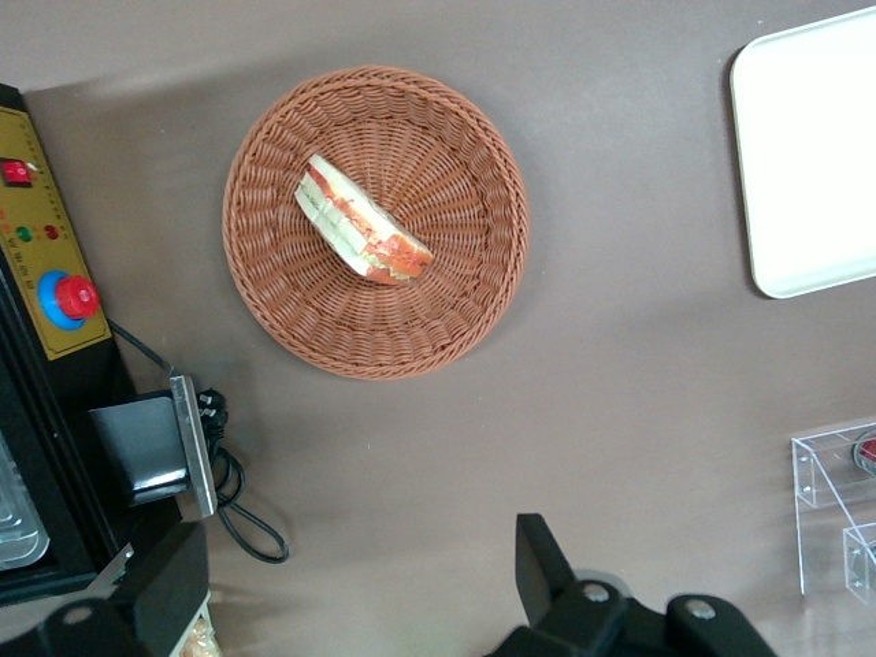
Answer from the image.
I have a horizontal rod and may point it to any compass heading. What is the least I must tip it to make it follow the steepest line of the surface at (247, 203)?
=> ~61°
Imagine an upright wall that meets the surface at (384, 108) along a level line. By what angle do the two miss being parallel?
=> ~30°
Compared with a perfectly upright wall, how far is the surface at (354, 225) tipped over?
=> ~46°
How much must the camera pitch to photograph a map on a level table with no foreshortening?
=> ~13°
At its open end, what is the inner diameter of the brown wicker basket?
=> ~27.5 cm
